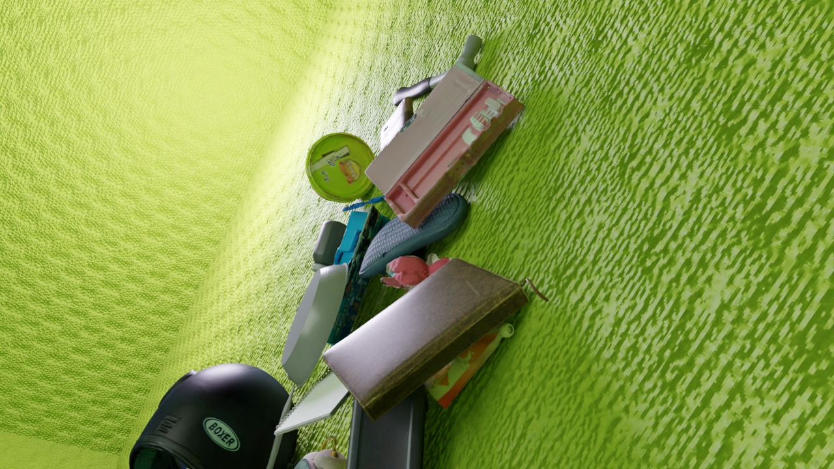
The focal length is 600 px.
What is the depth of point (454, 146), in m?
0.864
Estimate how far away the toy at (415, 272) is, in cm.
82.9
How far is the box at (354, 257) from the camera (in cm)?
103.8
